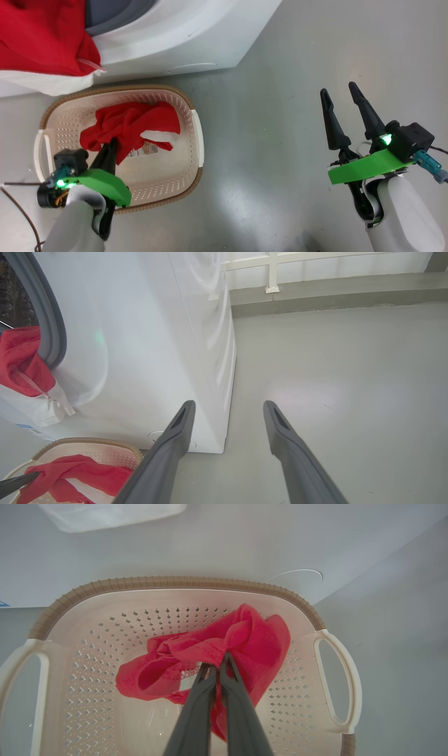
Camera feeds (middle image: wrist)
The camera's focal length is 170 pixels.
the zip at column 30, row 383 distance to camera ... 24.5 centimetres
camera-nearest of the washing machine at column 140, row 339 and the basket at column 87, row 441 ... the washing machine
the zip at column 30, row 383 to the washing machine at column 140, row 339 dist ... 20.9 centimetres
the surface at column 321, row 284 / the basket at column 87, row 441 distance ... 123.6 centimetres
foreground pick, the surface at column 155, row 297 vs the surface at column 234, row 286 ... the surface at column 155, row 297
